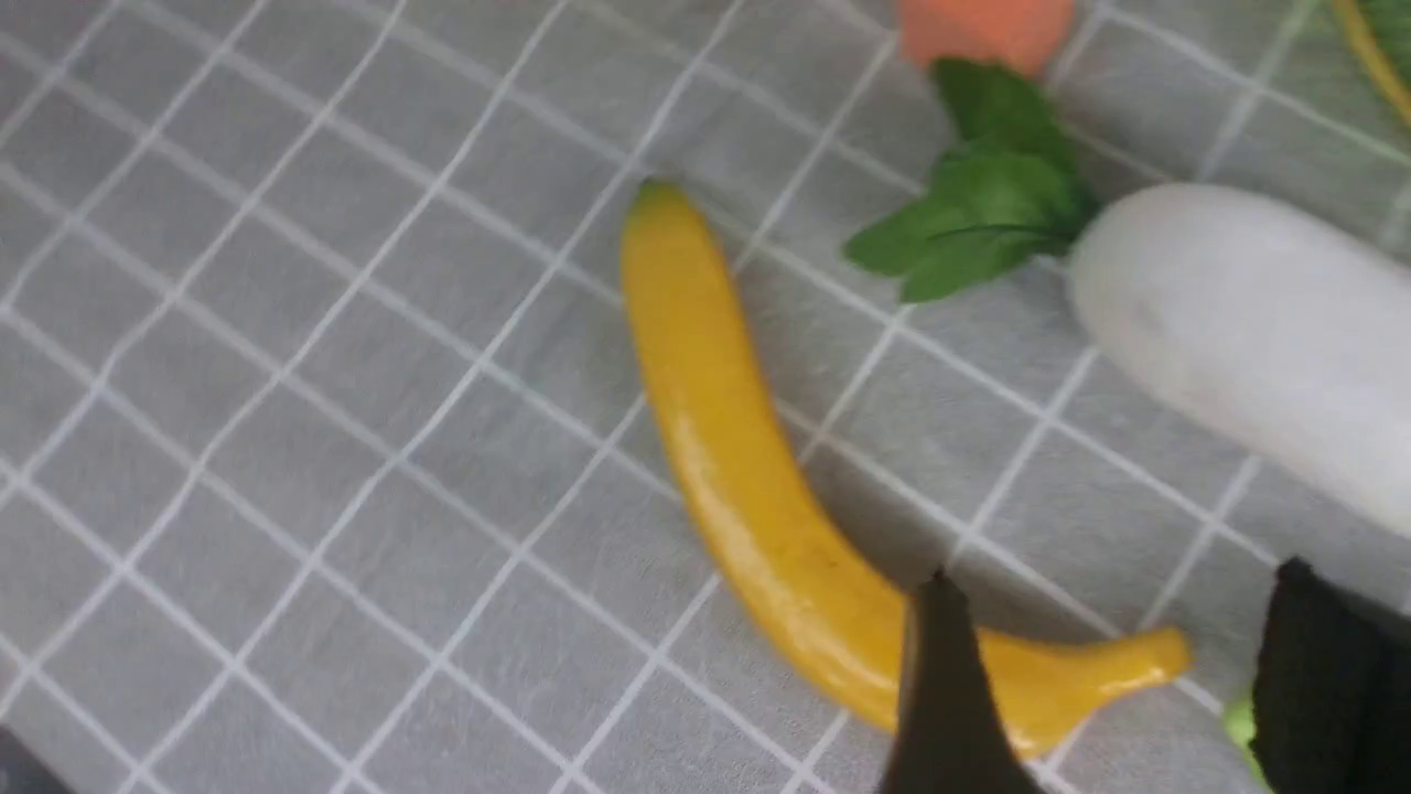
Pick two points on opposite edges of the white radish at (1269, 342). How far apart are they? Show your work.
Real size ≈ 5.8 cm
Endpoints: (1219, 431), (1333, 229)
Apparent size = sqrt((1333 - 1219)^2 + (431 - 229)^2) = 232 px
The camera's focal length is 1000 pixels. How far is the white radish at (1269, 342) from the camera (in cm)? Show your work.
Depth = focal length * real size / apparent size = 1000 * 5.8 / 232 = 25.0 cm
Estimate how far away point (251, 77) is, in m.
0.36
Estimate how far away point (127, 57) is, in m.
0.37
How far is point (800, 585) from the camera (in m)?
0.25
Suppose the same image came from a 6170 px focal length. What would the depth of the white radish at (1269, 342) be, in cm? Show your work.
Depth = focal length * real size / apparent size = 6170 * 5.8 / 232 = 154.2 cm
